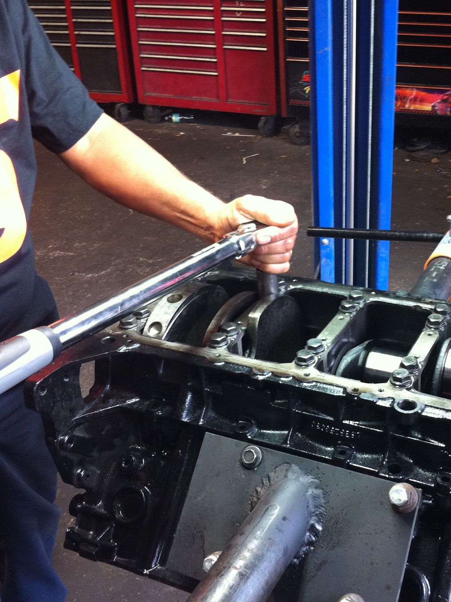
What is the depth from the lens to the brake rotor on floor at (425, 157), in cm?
480.1
